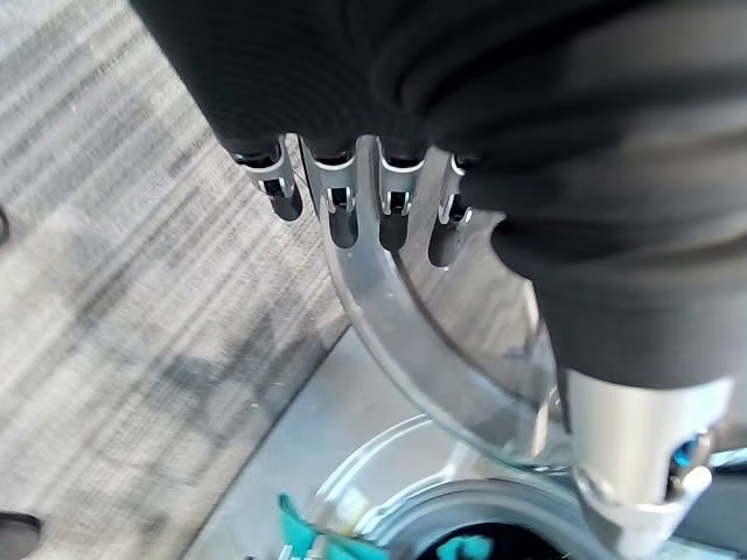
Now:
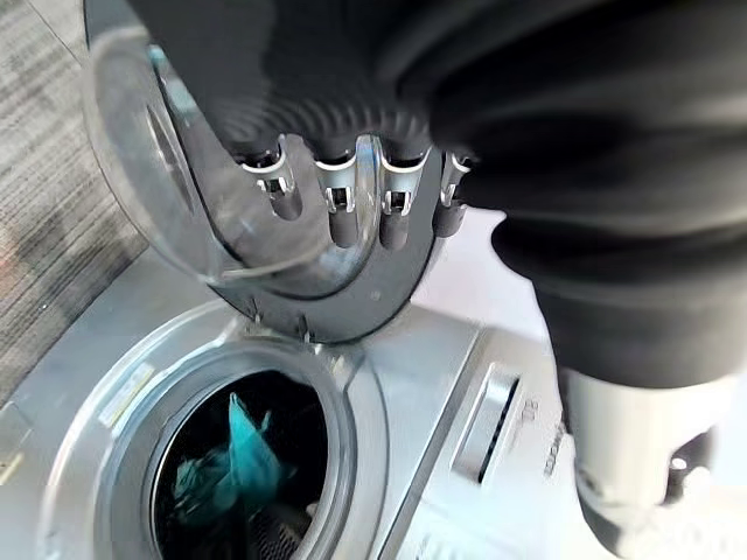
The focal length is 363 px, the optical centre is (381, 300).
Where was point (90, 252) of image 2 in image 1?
[294, 345]
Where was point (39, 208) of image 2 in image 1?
[253, 309]
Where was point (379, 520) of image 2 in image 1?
out of view
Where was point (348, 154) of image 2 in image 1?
on the gripper
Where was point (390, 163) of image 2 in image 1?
on the gripper
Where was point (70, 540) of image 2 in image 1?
out of view
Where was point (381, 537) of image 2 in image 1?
out of view
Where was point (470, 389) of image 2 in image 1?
out of view
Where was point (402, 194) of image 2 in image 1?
on the gripper
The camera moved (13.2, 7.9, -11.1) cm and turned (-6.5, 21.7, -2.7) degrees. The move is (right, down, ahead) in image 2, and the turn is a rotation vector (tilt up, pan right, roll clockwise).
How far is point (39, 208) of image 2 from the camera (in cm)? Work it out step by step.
Same point in image 1: (253, 309)
Lens distortion: small
With the camera's turn undone = (253, 309) rotated by (6.5, -21.7, 2.7) degrees = (63, 253)
Disparity in y = 253 - 208 = 45 px
Pixels from centre = 253 - 300 = -47 px
Depth = (focal length * move down - pixels from centre * move ahead) / disparity = (363 * 7.9 - (-47) * (-11.1)) / 45 = (2867.7 - 521.7) / 45 = 2346 / 45 = 52.1 cm
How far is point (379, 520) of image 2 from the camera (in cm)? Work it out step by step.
Same point in image 1: out of view, so can't triangulate
Depth by eye ~ 33.0 cm
